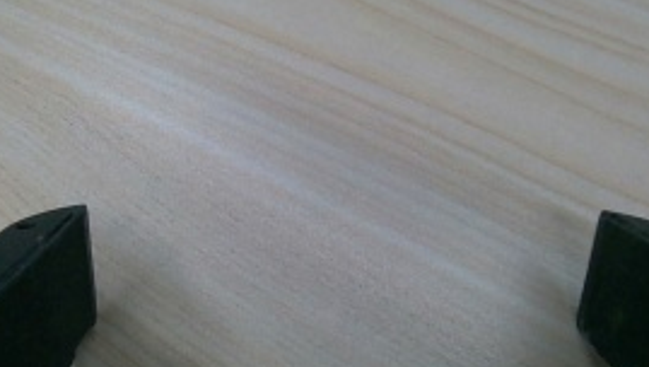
Question: In terms of distance from the camera, does point (454, 286) exceed point (155, 6)? Write 1 for yes and 0 for no.
Answer: 0

Question: Could you estimate how far point (10, 196) is from the camera (cm)? Roughly is fine.
Answer: 11 centimeters

Question: point (565, 25) vs point (585, 172), which is further away
Answer: point (565, 25)

Question: Which is closer: point (129, 324), point (73, 30)?
Answer: point (129, 324)

Question: Estimate the true distance between point (565, 25) and point (129, 324). I need it in cm. Roughly is fine.
Answer: 13 centimeters

Question: What is the distance between point (73, 30) and point (155, 6), measured point to point (cm)? Roughly is fine.
Answer: 2 centimeters

